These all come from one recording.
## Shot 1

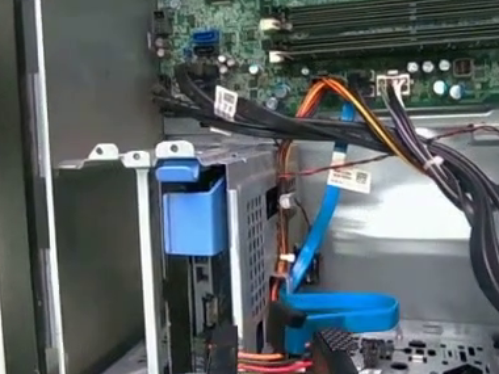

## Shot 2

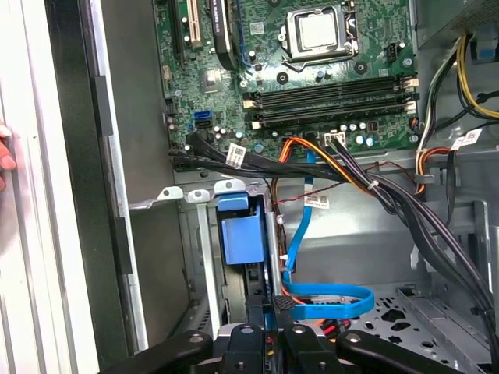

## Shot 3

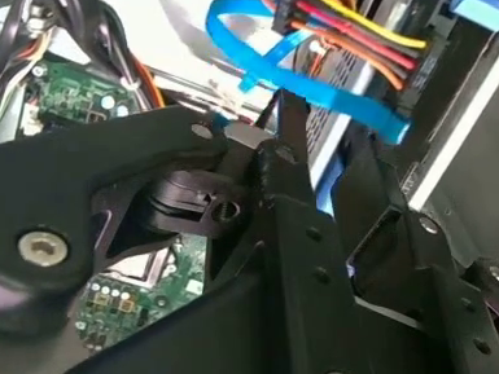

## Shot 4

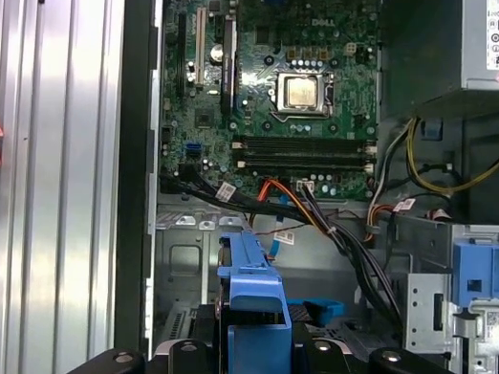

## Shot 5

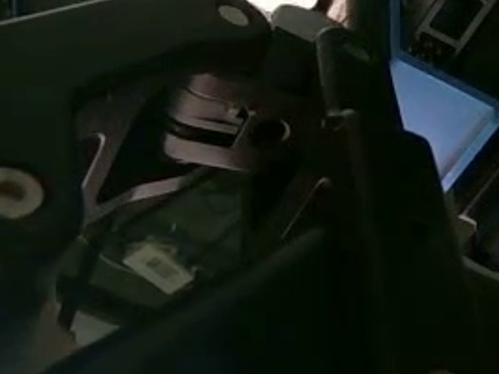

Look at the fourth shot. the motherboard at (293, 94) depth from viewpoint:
43.0 centimeters.
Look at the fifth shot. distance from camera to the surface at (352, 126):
9.5 centimeters.
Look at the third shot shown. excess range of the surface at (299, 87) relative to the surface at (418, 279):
6.2 centimeters.
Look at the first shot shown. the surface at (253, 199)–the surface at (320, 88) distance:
9.2 centimeters.
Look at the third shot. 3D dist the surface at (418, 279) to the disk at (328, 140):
9.3 centimeters.
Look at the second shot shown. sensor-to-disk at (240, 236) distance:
17.4 centimeters.
